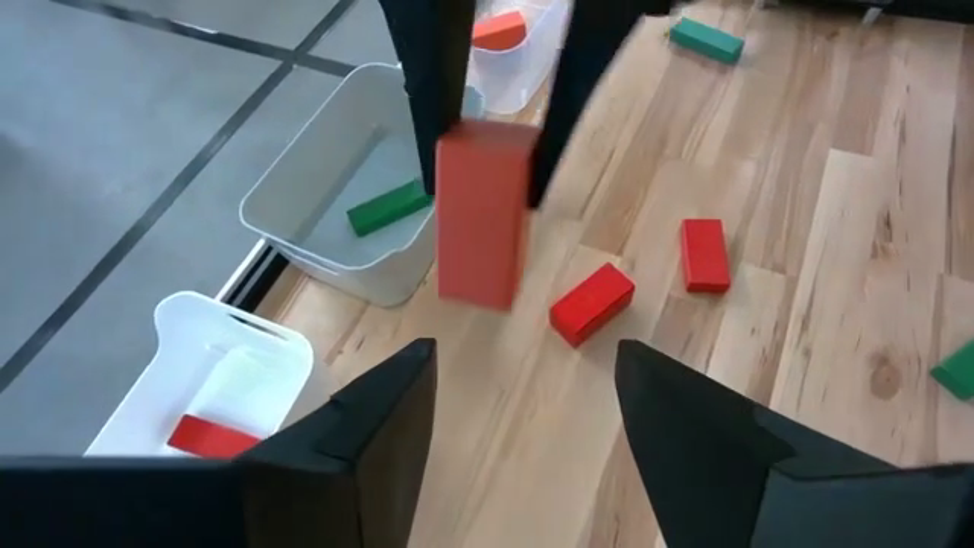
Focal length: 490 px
If pixels are streamed from the bottom row upward, does the red block located at [215, 436] arrive before the green block located at [384, 206]? -> Yes.
To crop away whatever lies beyond the red block located at [215, 436], on the side opposite the green block located at [384, 206], which edge of the image would you trim, left or right? -> Left.
To pan the camera from the red block located at [215, 436] toward the green block located at [384, 206], which way should it not turn, right or left? -> Left.
If pixels are streamed from the bottom row upward, does the red block located at [215, 436] arrive after the green block located at [384, 206]? -> No.
